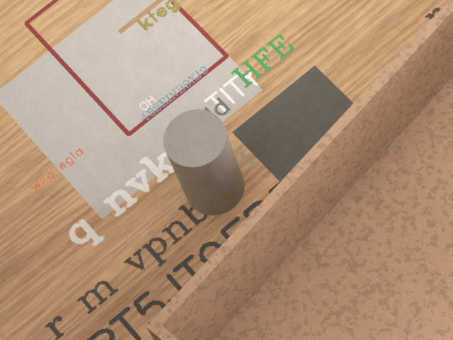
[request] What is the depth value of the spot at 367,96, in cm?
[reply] 92.6
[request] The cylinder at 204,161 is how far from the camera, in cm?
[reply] 93.6
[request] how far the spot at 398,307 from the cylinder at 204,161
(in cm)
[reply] 13.8
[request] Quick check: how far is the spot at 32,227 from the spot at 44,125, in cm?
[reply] 6.9
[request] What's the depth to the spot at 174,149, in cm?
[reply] 94.2
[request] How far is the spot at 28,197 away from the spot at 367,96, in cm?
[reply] 22.8
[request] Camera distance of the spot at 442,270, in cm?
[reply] 95.1
